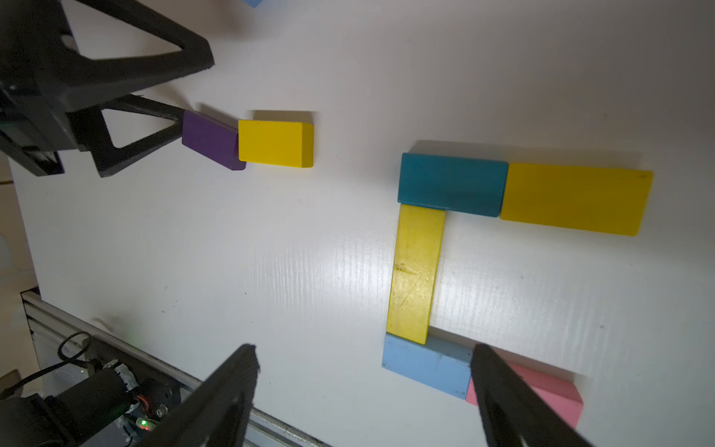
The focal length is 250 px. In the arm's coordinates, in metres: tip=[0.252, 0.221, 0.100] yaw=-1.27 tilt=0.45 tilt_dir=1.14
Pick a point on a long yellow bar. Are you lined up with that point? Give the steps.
Long yellow bar: at (416, 272)
Where the gripper would land: (403, 279)
Gap right in the image: about 0.008 m
Gap up in the image: about 0.006 m
Image right, in the arm's axes = (cos(yaw), sin(yaw)) = (cos(-1.27), sin(-1.27)) = (0.296, -0.955)
Image up, in the arm's axes = (-sin(yaw), cos(yaw)) = (0.955, 0.296)
Move = gap right * image right + gap up * image up = 0.008 * (0.296, -0.955) + 0.006 * (0.955, 0.296) = (0.008, -0.006) m
New position = tip + move = (0.252, 0.221) + (0.008, -0.006) = (0.260, 0.215) m
Length of the move = sqrt(0.008^2 + (-0.006)^2) = 0.010 m
Lined up (within 0.02 m)? 0.010 < 0.02, so yes
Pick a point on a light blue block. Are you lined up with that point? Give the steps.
Light blue block: at (425, 365)
Where the gripper would land: (403, 279)
Gap right in the image: about 0.018 m
Gap up in the image: about -0.056 m
Image right, in the arm's axes = (cos(yaw), sin(yaw)) = (cos(-1.27), sin(-1.27)) = (0.296, -0.955)
Image up, in the arm's axes = (-sin(yaw), cos(yaw)) = (0.955, 0.296)
Move = gap right * image right + gap up * image up = 0.018 * (0.296, -0.955) + (-0.056) * (0.955, 0.296) = (-0.048, -0.034) m
New position = tip + move = (0.252, 0.221) + (-0.048, -0.034) = (0.204, 0.187) m
Length of the move = sqrt((-0.048)^2 + (-0.034)^2) = 0.059 m
Lined up (within 0.02 m)? 0.059 >= 0.02, so no
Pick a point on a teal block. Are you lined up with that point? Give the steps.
Teal block: at (453, 183)
Where the gripper would land: (403, 279)
Gap right in the image: about 0.028 m
Gap up in the image: about 0.061 m
Image right, in the arm's axes = (cos(yaw), sin(yaw)) = (cos(-1.27), sin(-1.27)) = (0.296, -0.955)
Image up, in the arm's axes = (-sin(yaw), cos(yaw)) = (0.955, 0.296)
Move = gap right * image right + gap up * image up = 0.028 * (0.296, -0.955) + 0.061 * (0.955, 0.296) = (0.067, -0.009) m
New position = tip + move = (0.252, 0.221) + (0.067, -0.009) = (0.319, 0.212) m
Length of the move = sqrt(0.067^2 + (-0.009)^2) = 0.068 m
Lined up (within 0.02 m)? 0.068 >= 0.02, so no
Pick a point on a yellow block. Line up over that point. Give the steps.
Yellow block: at (576, 198)
Where the gripper would land: (403, 279)
Gap right in the image: about 0.088 m
Gap up in the image: about 0.055 m
Image right, in the arm's axes = (cos(yaw), sin(yaw)) = (cos(-1.27), sin(-1.27)) = (0.296, -0.955)
Image up, in the arm's axes = (-sin(yaw), cos(yaw)) = (0.955, 0.296)
Move = gap right * image right + gap up * image up = 0.088 * (0.296, -0.955) + 0.055 * (0.955, 0.296) = (0.079, -0.068) m
New position = tip + move = (0.252, 0.221) + (0.079, -0.068) = (0.331, 0.153) m
Length of the move = sqrt(0.079^2 + (-0.068)^2) = 0.104 m
Lined up before the move (within 0.02 m)? 0.104 >= 0.02, so no
